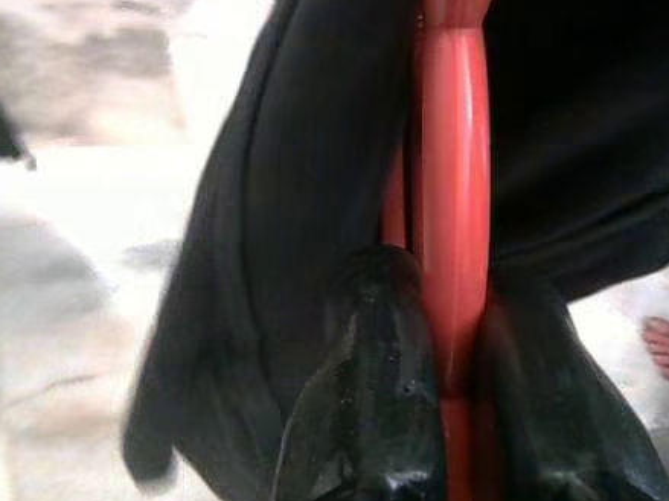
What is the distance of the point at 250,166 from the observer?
11.2cm

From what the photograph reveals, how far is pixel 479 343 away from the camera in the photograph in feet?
0.257

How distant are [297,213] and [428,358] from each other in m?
0.051

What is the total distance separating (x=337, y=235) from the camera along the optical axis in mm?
112

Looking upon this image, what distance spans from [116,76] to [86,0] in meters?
0.171

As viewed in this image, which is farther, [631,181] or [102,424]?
[102,424]

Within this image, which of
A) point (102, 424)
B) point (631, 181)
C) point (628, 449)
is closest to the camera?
point (628, 449)

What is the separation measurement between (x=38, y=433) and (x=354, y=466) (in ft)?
2.540

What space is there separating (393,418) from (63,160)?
927 millimetres

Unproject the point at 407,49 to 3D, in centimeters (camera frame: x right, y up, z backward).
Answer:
(1.1, 2.9, -8.8)

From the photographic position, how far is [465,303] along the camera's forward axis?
0.079 meters

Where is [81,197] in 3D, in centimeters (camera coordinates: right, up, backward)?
(-34.5, 7.4, -87.2)

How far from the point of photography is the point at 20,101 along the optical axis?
3.043ft

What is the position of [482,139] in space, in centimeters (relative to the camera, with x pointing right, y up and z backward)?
(1.9, 1.4, -7.9)

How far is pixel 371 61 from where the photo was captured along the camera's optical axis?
3.59 inches

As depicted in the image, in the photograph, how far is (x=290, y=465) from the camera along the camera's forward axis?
0.211 ft

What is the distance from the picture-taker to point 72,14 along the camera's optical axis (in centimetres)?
100.6

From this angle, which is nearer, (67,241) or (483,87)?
(483,87)

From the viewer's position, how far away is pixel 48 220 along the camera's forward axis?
0.854 metres

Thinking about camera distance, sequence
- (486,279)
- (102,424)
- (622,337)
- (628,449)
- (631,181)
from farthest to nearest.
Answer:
(622,337)
(102,424)
(631,181)
(486,279)
(628,449)

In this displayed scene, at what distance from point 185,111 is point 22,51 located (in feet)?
0.877

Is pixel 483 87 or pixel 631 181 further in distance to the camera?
pixel 631 181

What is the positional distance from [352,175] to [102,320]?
75.9 cm
